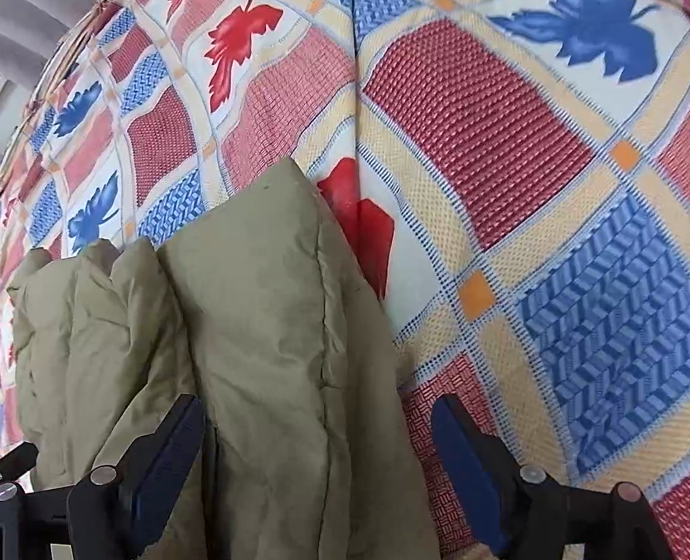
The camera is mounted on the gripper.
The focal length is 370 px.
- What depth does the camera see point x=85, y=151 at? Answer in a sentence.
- I'd say 46.1 cm.
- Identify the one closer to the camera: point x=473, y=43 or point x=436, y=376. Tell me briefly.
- Looks like point x=436, y=376.
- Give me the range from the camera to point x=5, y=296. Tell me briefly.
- 48.9 cm or so.
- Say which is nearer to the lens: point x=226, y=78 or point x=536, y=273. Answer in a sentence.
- Point x=536, y=273 is nearer.
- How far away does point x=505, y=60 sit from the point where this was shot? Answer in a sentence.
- The camera is 19.2 cm from point x=505, y=60.
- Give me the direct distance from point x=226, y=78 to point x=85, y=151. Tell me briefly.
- Roughly 32.8 cm.
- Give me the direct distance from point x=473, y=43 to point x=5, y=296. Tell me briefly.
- Close to 81.7 cm.
